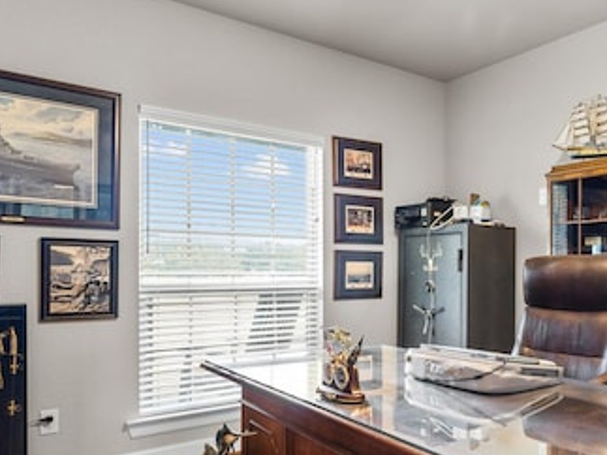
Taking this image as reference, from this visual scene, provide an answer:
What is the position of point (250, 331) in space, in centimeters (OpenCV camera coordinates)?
(-32, 70, 383)

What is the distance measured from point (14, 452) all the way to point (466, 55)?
3703 mm

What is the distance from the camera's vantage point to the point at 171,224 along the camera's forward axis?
3650 mm

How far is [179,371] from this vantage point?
360cm

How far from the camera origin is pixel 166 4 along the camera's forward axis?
3.68 m

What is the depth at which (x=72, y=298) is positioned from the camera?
3315mm

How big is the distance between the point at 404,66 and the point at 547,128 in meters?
1.28

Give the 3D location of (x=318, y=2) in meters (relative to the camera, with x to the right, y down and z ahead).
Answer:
(0.12, -1.33, 3.52)

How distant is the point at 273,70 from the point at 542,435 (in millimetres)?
3274

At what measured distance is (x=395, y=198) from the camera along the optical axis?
442cm

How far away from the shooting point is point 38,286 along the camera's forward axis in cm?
325

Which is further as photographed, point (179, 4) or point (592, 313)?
point (179, 4)

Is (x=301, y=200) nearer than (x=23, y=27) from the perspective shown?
No

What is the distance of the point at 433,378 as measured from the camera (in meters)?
1.80

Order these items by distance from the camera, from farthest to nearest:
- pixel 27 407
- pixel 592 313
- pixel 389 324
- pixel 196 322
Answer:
pixel 389 324 > pixel 196 322 > pixel 27 407 > pixel 592 313

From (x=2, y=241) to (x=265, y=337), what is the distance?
5.09 feet

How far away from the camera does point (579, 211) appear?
322 cm

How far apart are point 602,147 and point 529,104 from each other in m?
0.89

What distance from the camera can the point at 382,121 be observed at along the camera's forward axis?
442 centimetres

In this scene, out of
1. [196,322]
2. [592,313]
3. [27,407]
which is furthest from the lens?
[196,322]

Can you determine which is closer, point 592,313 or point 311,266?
point 592,313

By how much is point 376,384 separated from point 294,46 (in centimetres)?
287

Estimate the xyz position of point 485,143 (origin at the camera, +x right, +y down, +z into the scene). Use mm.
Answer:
(1435, -658, 4302)
